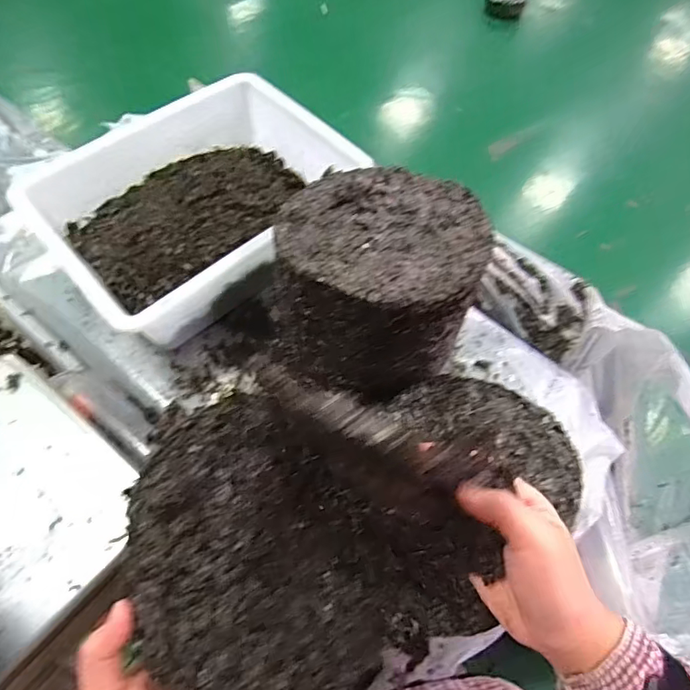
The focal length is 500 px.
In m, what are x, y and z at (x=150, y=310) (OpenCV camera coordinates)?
(-0.201, -0.035, 0.521)

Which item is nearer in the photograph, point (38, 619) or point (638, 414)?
point (38, 619)

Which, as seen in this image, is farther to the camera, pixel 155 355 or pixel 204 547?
pixel 155 355

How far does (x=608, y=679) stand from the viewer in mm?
277

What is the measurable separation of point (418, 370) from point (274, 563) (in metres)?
0.251

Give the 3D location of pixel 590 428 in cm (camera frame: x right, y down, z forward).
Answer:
(29.8, 10.1, 58.9)

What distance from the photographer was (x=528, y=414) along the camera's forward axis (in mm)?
485

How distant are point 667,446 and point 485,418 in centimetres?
76.7

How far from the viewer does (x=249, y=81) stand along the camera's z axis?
2.345 feet

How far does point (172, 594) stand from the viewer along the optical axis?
31.0 cm

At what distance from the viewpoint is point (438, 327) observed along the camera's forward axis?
474 millimetres

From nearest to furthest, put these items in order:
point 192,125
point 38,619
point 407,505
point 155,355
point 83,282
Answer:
point 407,505 → point 38,619 → point 83,282 → point 155,355 → point 192,125

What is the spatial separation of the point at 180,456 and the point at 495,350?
0.421 meters

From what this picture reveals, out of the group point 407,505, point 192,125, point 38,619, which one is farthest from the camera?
point 192,125

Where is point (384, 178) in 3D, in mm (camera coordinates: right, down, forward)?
(44, -182, 544)

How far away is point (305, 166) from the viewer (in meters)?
0.713

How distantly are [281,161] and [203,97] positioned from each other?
134mm

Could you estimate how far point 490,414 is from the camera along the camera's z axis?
0.486 meters

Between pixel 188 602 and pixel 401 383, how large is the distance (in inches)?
12.13

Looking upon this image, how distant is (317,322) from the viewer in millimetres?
491

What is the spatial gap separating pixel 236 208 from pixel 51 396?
11.88 inches

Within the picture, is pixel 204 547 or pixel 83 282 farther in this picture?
pixel 83 282

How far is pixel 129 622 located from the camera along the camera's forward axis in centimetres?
29.6
